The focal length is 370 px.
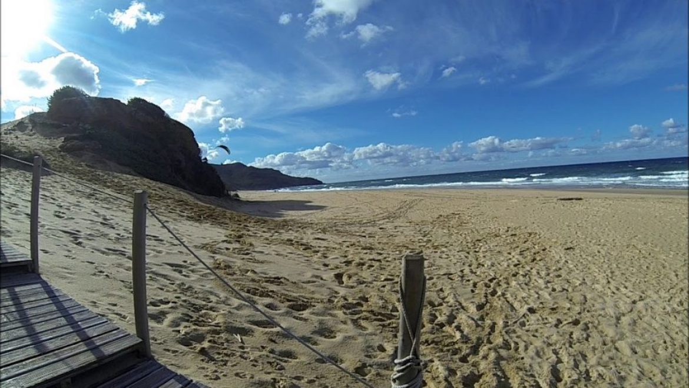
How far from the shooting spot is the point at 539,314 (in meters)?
5.34

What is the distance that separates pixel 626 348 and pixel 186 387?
200 inches

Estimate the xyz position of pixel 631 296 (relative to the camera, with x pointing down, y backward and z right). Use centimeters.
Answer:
(171, -609, 478)

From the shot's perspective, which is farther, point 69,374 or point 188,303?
point 188,303

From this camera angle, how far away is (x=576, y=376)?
12.9 feet

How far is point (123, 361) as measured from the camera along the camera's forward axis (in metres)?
2.65

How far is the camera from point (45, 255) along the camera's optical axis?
4.50 m

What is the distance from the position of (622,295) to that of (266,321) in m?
5.92

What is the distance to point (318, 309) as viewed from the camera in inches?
188

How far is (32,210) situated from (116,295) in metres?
1.32

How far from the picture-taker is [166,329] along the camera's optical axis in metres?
3.36

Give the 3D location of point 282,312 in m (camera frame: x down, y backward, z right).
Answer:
(1.46, -4.53, -0.76)

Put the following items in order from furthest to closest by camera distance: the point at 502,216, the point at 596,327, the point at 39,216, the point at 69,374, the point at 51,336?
the point at 502,216 > the point at 39,216 > the point at 596,327 > the point at 51,336 > the point at 69,374

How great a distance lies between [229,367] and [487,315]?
3712mm

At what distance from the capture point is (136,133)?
19375mm

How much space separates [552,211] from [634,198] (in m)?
6.88

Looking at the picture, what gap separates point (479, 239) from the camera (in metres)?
10.3

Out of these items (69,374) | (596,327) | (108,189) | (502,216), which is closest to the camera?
(69,374)

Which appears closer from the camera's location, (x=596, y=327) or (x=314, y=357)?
(x=314, y=357)

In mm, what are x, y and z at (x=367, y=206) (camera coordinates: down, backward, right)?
(686, -19781, 1260)

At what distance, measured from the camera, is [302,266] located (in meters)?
6.68

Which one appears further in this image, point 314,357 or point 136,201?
point 314,357

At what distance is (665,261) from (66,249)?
11.1m
